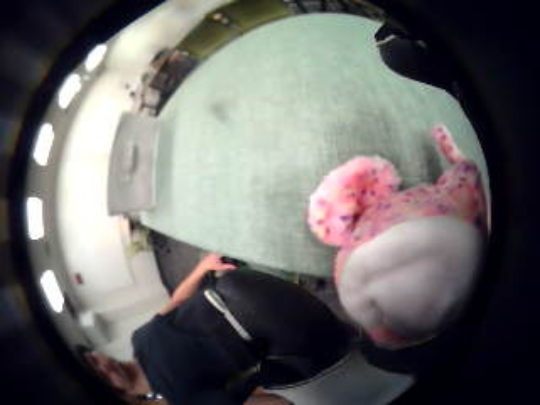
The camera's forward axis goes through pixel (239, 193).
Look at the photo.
Seen from the camera, which is farther off, pixel x=151, y=145 or pixel x=124, y=203? Format: JSON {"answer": "pixel x=151, y=145"}
Seen from the camera, which is farther off, pixel x=147, y=127 or pixel x=129, y=125? Format: JSON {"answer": "pixel x=147, y=127"}
Guess how far pixel x=135, y=184 is from the lens. In cm, please. Format: JSON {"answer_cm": 32}
I'm wondering how far pixel x=135, y=132 is from pixel x=147, y=127. In cm, please. Format: JSON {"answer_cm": 4}
